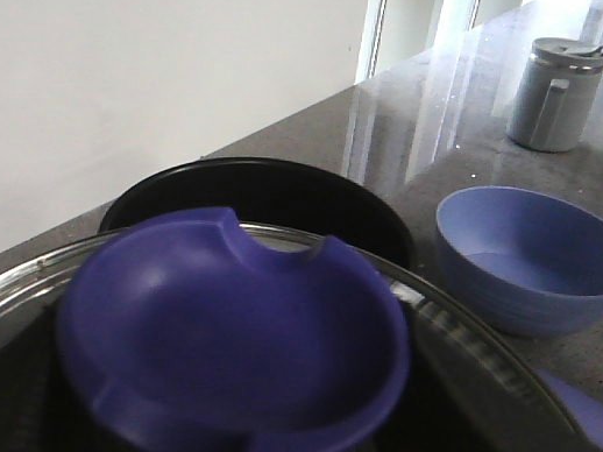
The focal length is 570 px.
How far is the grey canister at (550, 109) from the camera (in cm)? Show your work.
Real size ≈ 14.4 cm
Endpoints: (538, 149), (573, 39)
Size in the image = sqrt((573 - 538)^2 + (149 - 39)^2) = 115 px
Depth = focal length * real size / size in the image = 570 * 14.4 / 115 = 71.4 cm
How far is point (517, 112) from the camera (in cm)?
73.2
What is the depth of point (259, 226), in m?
0.19
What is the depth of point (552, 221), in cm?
50.3
